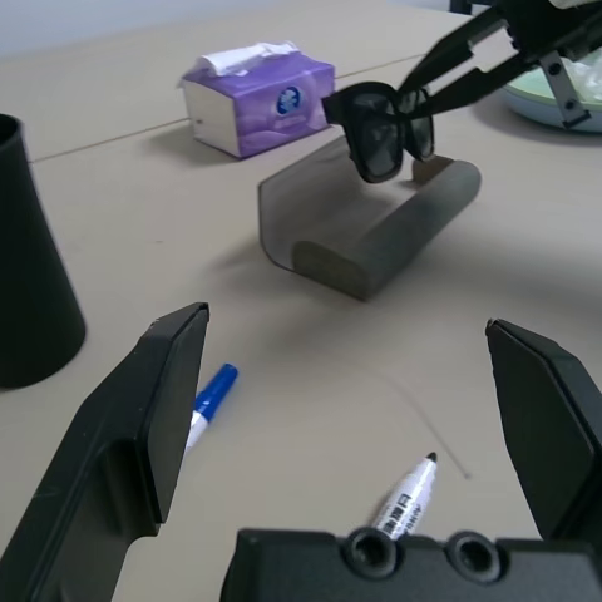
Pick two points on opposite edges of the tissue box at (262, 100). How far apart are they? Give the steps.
Physical size ≈ 7.8 cm
Edge pixels: (255, 65), (271, 147)
Size in the image = √((271 - 255)² + (147 - 65)²) = 84 px
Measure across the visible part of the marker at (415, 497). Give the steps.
Physical size ≈ 1.4 cm
Edge pixels: (395, 486), (427, 504)
Size in the image = √((427 - 395)² + (504 - 486)²) = 37 px
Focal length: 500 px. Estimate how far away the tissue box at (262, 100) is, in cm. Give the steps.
Depth = focal length · physical size / size in the image = 500 · 7.8 / 84 = 46.4 cm
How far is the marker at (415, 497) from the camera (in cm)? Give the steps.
Depth = focal length · physical size / size in the image = 500 · 1.4 / 37 = 18.9 cm
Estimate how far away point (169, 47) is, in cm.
86.1
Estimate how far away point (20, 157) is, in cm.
21.1
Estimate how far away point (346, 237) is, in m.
0.355
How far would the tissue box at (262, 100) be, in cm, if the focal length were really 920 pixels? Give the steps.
Depth = focal length · physical size / size in the image = 920 · 7.8 / 84 = 85.4 cm
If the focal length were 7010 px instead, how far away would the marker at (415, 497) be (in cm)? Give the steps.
Depth = focal length · physical size / size in the image = 7010 · 1.4 / 37 = 265.2 cm
